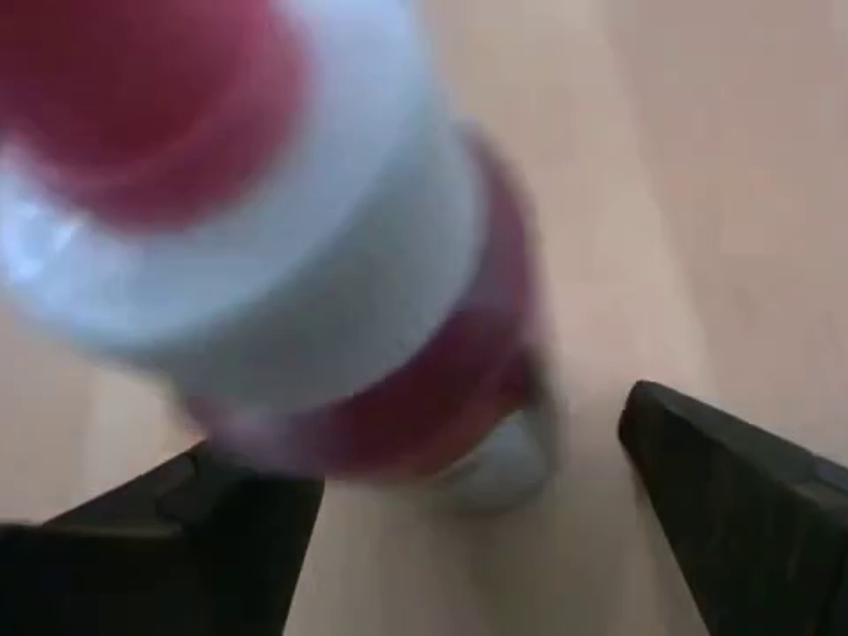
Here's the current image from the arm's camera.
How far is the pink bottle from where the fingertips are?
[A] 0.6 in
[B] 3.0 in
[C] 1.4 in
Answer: [B] 3.0 in
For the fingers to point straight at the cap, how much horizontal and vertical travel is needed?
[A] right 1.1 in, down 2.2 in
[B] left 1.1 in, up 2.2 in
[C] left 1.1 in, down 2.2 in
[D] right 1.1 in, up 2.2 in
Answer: [B] left 1.1 in, up 2.2 in
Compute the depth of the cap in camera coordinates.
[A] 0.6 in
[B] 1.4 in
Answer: [B] 1.4 in
